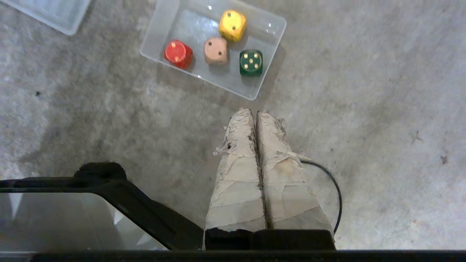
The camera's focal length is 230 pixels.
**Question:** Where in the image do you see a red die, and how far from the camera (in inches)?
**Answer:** (x=178, y=53), 19.9 in

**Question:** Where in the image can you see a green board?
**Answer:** This image doesn't seem to have a green board in it.

